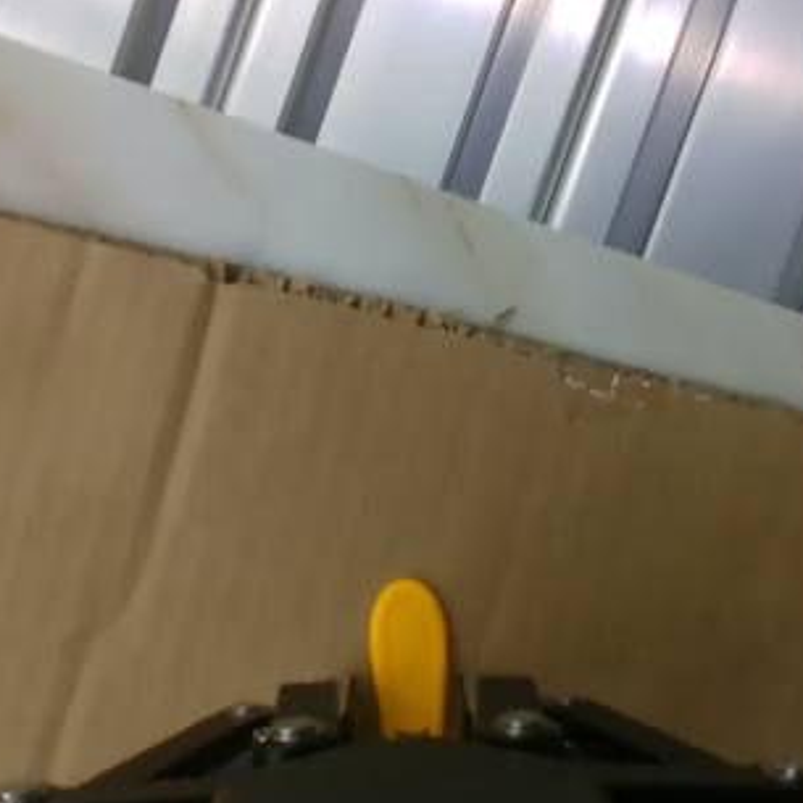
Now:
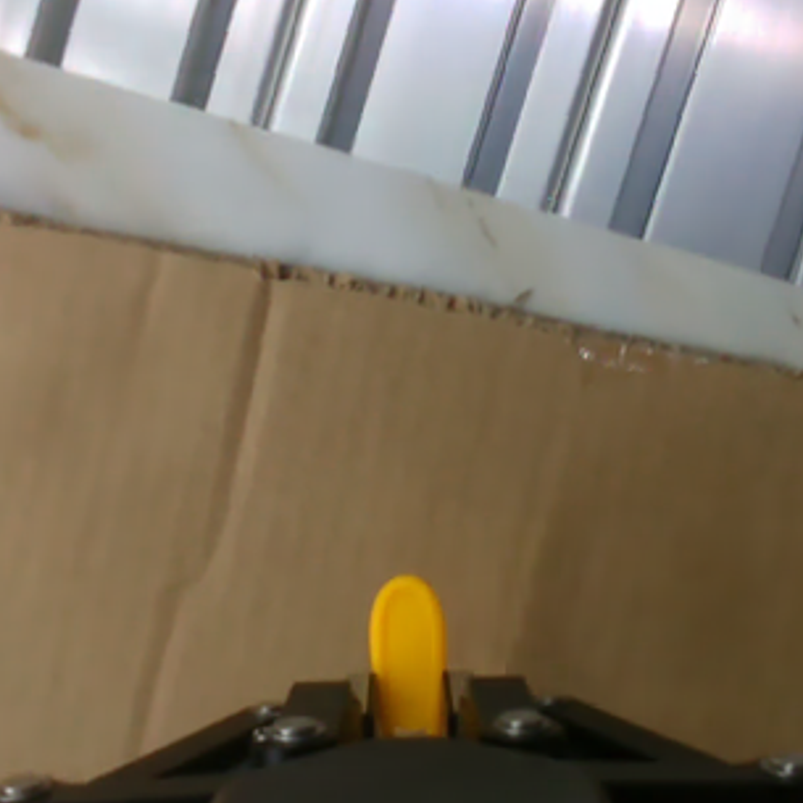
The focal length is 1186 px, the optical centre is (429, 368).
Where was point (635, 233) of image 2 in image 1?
[635, 251]
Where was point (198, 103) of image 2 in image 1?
[143, 81]
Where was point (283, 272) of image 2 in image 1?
[230, 273]
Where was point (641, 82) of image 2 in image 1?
[644, 92]
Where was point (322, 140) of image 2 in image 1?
[285, 127]
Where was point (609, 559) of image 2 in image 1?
[589, 621]
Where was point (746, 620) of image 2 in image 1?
[742, 698]
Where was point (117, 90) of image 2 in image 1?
[52, 58]
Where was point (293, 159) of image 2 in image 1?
[250, 147]
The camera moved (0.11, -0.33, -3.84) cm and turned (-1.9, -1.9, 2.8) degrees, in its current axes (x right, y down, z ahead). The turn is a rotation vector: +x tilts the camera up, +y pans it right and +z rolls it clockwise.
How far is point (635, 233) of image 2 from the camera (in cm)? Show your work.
Match in image 1: (635, 251)
Lens distortion: small
With the camera's turn undone = (635, 251) rotated by (1.9, 1.9, -2.8) degrees = (670, 199)
Disparity in x = 670 - 635 = 35 px
Pixels from centre = 670 - 429 = 241 px
Depth = (focal length * move right - pixels from centre * move ahead) / disparity = (1186 * 0.11 - 241 * (-3.84)) / 35 = (130.46 - (-925.44)) / 35 = 1055.9 / 35 = 30.2 cm
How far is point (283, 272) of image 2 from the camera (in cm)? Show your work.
Match in image 1: (230, 273)
Lens distortion: small
With the camera's turn undone = (230, 273) rotated by (1.9, 1.9, -2.8) degrees = (264, 243)
Disparity in y = 243 - 272 = -29 px
Pixels from centre = 243 - 368 = -125 px
Depth = (focal length * move down - pixels from centre * move ahead) / disparity = (1186 * (-0.33) - (-125) * (-3.84)) / (-29) = (-391.38 - 480) / (-29) = -871.38 / (-29) = 30.0 cm
